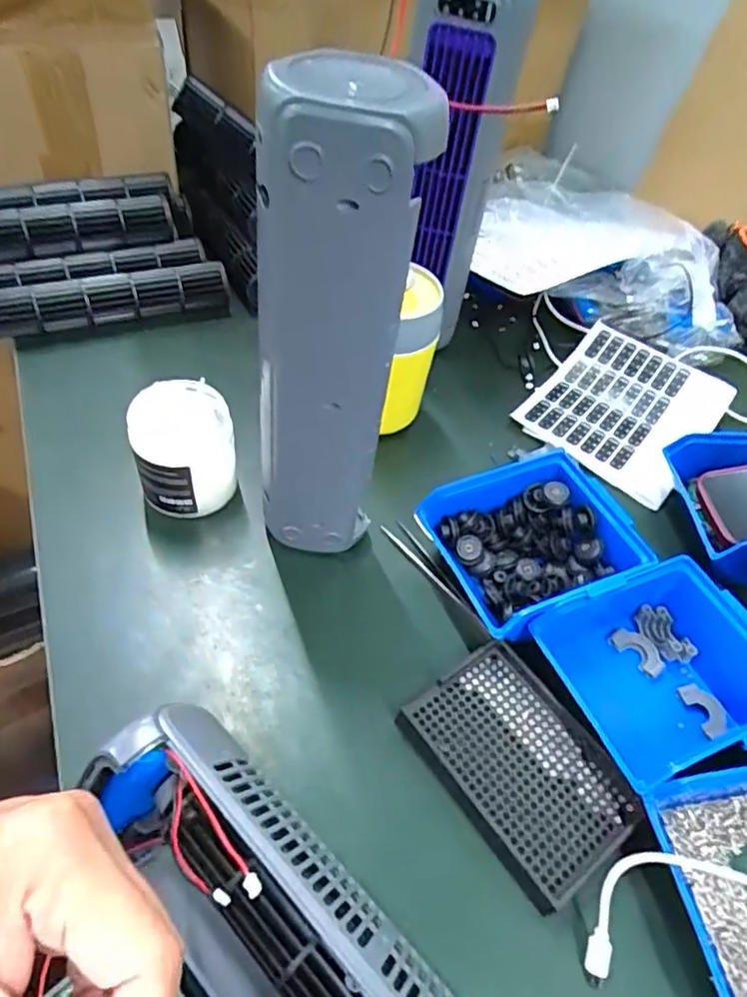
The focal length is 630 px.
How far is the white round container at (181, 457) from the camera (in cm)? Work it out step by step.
Opposite edges: (183, 379), (183, 519)
Actual size ≈ 11.0 cm
Apparent size = 519 - 379 = 140 px
Depth = focal length × actual size / apparent size = 630 × 11.0 / 140 = 49.5 cm
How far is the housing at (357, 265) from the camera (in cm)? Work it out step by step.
Opposite edges: (345, 51), (345, 552)
Actual size ≈ 31.2 cm
Apparent size = 552 - 51 = 501 px
Depth = focal length × actual size / apparent size = 630 × 31.2 / 501 = 39.2 cm
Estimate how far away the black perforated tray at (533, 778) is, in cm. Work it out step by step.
Opposite edges: (447, 675), (597, 869)
Actual size ≈ 15.2 cm
Apparent size = √((597 - 447)² + (869 - 675)²) = 245 px
Depth = focal length × actual size / apparent size = 630 × 15.2 / 245 = 39.1 cm
